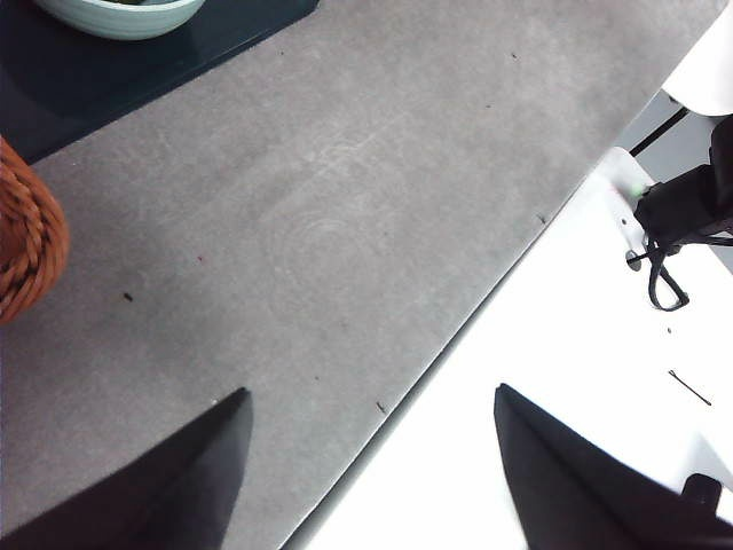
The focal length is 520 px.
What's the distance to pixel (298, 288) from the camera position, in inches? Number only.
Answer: 12.6
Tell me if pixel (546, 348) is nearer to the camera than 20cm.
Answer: no
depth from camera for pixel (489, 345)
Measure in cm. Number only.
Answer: 37.5
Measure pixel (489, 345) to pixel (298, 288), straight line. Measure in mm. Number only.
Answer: 147
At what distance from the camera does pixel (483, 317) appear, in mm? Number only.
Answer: 380
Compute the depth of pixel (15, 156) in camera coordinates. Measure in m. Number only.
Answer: 0.216
